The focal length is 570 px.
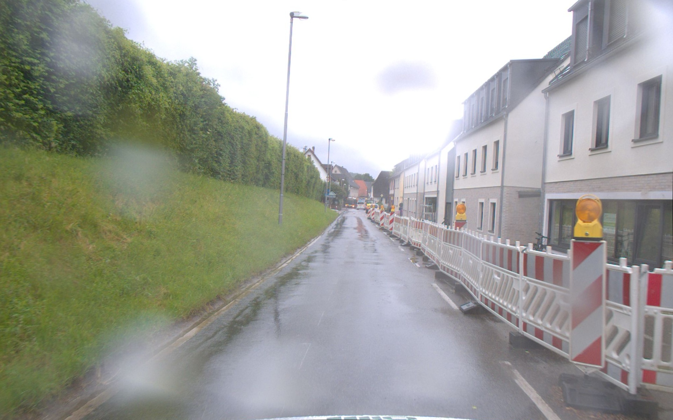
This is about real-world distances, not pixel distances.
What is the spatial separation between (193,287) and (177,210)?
3.51m

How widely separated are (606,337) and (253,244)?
10.6 meters

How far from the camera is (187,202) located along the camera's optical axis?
41.5 ft

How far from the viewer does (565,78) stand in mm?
18115

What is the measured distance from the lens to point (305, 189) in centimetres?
6551

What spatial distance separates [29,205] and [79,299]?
4.94ft

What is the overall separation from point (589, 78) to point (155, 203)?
12854mm

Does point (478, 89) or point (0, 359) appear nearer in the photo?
point (0, 359)

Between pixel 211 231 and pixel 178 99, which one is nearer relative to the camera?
pixel 211 231

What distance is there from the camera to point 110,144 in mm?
13432

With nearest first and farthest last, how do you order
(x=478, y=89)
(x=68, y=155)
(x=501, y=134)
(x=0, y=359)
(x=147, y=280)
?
(x=0, y=359), (x=147, y=280), (x=68, y=155), (x=501, y=134), (x=478, y=89)

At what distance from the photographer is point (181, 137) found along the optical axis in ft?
64.1

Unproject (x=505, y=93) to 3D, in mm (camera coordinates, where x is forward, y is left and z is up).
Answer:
(27509, -7958, 5256)

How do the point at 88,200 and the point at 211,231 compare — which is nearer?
the point at 88,200

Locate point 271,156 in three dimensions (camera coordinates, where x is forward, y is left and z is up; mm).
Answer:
(37921, 4713, 3205)

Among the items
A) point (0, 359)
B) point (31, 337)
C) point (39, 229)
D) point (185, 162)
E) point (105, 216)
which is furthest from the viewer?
point (185, 162)

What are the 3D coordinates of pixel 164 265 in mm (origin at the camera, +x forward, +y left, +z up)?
(8238, 2586, -823)

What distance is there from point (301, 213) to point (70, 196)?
2634cm

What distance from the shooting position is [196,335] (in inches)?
262

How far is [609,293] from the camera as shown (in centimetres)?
482

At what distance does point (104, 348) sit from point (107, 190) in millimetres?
4774

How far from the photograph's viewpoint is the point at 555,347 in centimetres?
489

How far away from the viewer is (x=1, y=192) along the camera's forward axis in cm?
646
